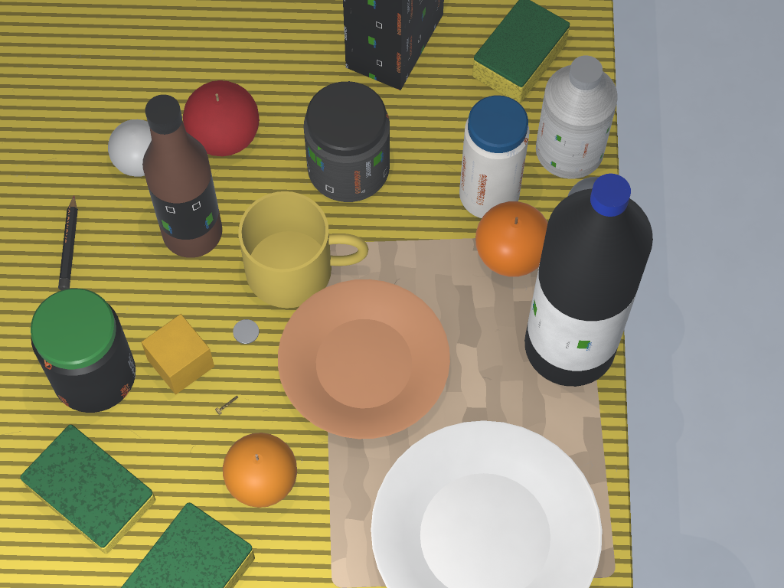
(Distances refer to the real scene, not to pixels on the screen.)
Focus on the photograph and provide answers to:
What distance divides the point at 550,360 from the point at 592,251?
213mm

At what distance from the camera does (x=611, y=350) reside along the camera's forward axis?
147.1 centimetres

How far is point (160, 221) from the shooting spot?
1.531 metres

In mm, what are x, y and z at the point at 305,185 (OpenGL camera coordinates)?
(-86, 109, -1612)

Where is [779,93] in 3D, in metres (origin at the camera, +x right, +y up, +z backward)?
(0.586, 0.303, -2.430)

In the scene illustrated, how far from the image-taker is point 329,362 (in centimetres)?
152.8

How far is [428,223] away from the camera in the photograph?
159.5 cm

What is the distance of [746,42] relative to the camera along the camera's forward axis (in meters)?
2.467

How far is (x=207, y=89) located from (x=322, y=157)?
0.146 m

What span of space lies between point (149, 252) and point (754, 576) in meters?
0.989

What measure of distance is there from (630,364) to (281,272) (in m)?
0.886

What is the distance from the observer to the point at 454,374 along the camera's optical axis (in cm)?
152.8

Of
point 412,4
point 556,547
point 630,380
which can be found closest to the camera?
point 556,547

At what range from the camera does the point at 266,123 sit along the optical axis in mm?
1642

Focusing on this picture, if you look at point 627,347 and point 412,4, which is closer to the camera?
point 412,4

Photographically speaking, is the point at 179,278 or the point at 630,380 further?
the point at 630,380

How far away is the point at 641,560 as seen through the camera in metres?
2.130
